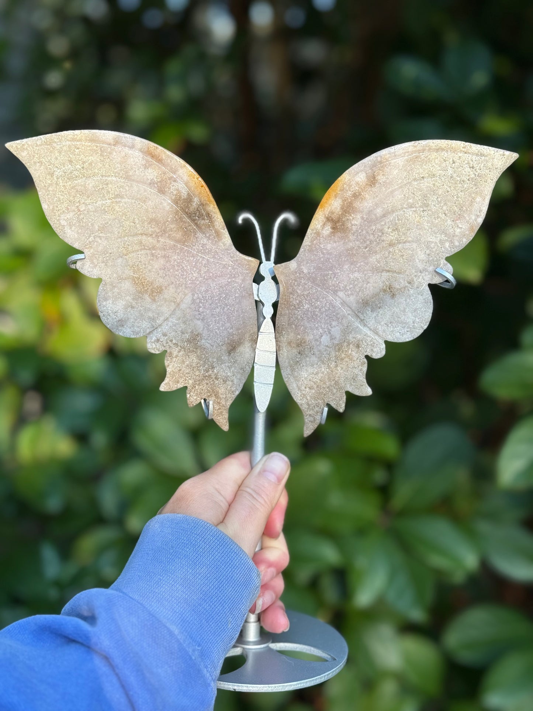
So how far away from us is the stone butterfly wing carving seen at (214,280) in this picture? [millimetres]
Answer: 529
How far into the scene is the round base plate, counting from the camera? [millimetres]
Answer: 515
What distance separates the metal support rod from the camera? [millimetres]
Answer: 548
